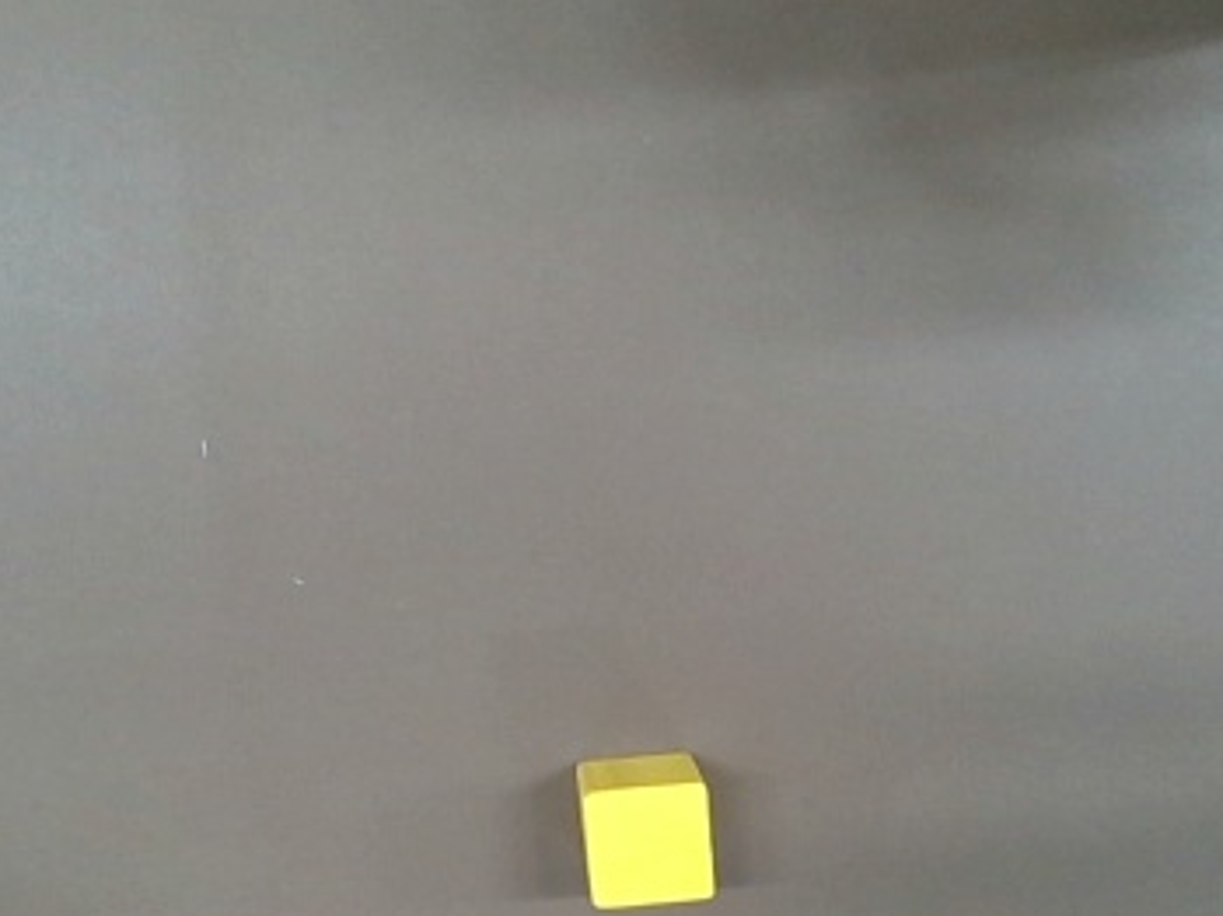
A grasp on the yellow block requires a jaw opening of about 5 centimeters.
